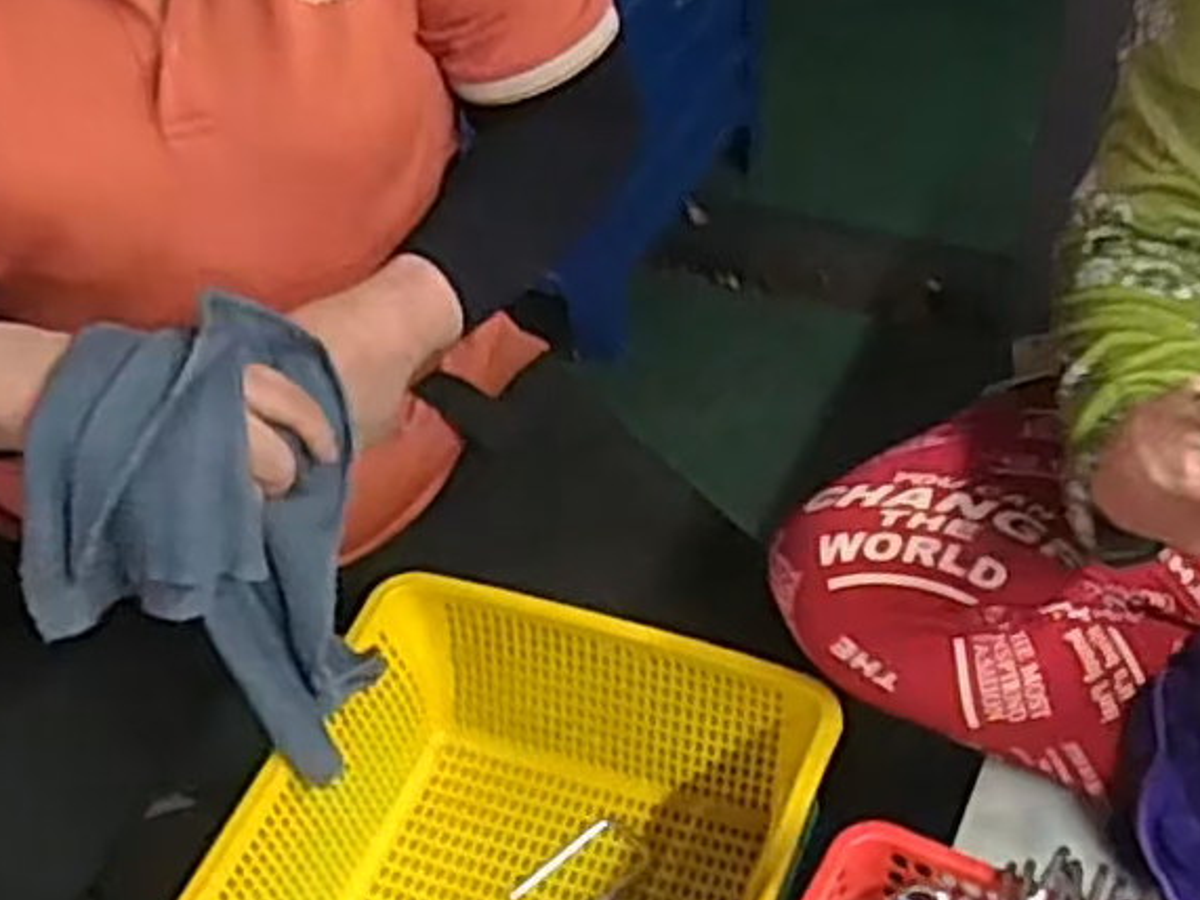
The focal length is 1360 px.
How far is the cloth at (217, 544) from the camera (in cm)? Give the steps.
Edge pixels: (291, 321), (294, 773)
Physical size ~ 23.7 cm
Size in the image = sqrt((294 - 291)**2 + (773 - 321)**2) = 452 px
Distance = focal length * physical size / size in the image = 1360 * 23.7 / 452 = 71.3 cm
